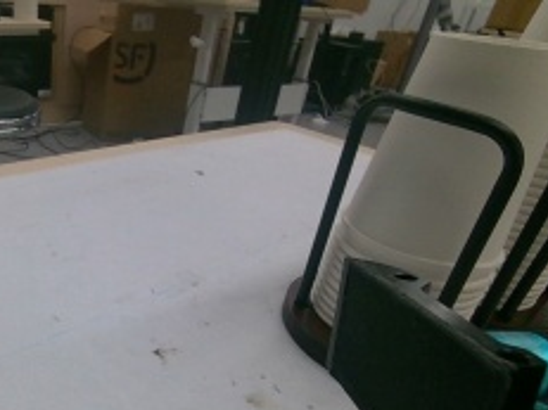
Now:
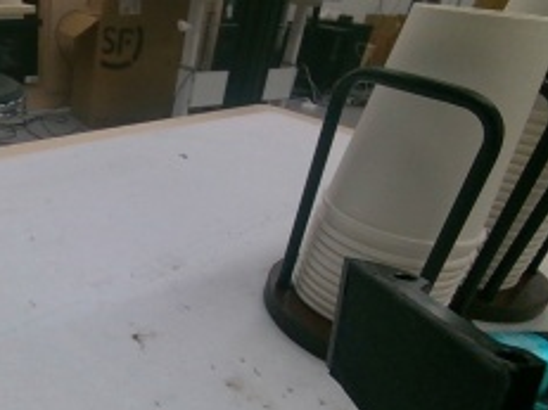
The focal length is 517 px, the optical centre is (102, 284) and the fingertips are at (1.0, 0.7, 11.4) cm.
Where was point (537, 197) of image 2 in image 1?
out of view
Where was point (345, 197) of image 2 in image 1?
[364, 218]
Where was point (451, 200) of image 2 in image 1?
[472, 222]
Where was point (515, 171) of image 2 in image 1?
[534, 195]
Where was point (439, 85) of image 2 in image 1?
[458, 113]
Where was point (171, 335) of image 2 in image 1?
[192, 351]
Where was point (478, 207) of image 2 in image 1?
[498, 229]
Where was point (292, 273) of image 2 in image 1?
[311, 291]
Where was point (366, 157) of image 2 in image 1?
[386, 180]
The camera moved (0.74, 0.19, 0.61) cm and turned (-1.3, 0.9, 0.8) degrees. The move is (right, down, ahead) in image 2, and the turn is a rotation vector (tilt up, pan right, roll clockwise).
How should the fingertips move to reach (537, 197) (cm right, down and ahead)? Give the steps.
In image 1: out of view, so can't triangulate
Depth by eye ≈ 26.3 cm
Right of the camera ≈ 22.4 cm
Down from the camera ≈ -4.5 cm
Offset = (right, down, depth) − fingertips = (22.4, -4.5, 26.3) − (1.0, 0.7, 11.4) = (21.4, -5.2, 14.9) cm
Between the fingers? no
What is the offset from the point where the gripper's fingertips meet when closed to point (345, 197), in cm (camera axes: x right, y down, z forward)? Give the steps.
In image 1: (364, 218)
Lens distortion: small
With the camera's turn undone = (364, 218) rotated by (1.3, -0.9, -0.8) degrees = (354, 203)
Parallax in x = 354 − 345 = 9 px, too small to triangulate
Depth by eye ≈ 23.7 cm
Right of the camera = (x − centre x) × depth ÷ focal length = (345 − 102) × 23.7 ÷ 517 = 11.1 cm
Down from the camera = (y − centre y) × depth ÷ focal length = (197 − 284) × 23.7 ÷ 517 = -4.0 cm
Offset = (right, down, depth) − fingertips = (11.1, -4.0, 23.7) − (1.0, 0.7, 11.4) = (10.1, -4.7, 12.3) cm
Between the fingers? no
